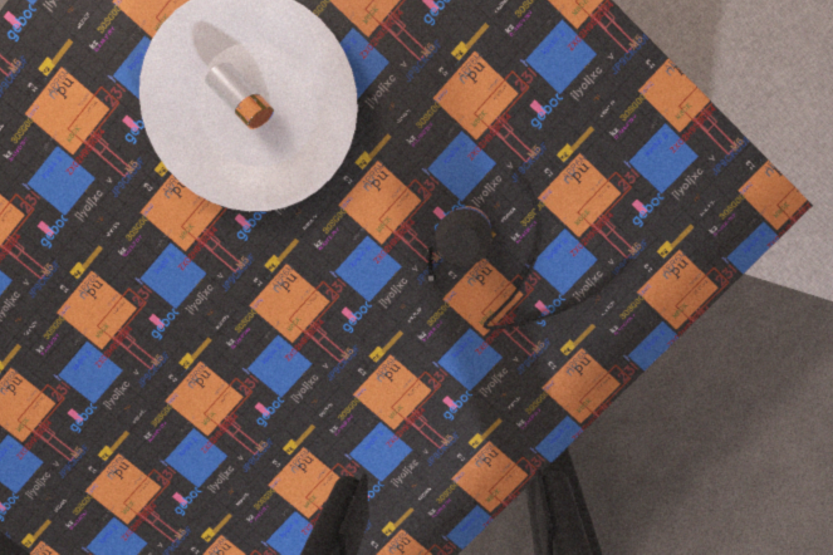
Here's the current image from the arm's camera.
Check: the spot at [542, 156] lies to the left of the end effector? No.
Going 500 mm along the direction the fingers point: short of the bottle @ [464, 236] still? No.
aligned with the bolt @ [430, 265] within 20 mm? No.
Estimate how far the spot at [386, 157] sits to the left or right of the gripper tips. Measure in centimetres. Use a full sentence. The side offset from the fingertips to the spot at [386, 157] works out to 9.4 cm to the left.
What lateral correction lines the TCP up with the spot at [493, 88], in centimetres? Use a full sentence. To be in line with the spot at [493, 88], the fingertips should slide 2.5 cm to the right.
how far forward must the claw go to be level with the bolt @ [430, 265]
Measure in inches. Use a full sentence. In the pointing direction, the distance still to close between the jaws and the bolt @ [430, 265] is 15.2 in.
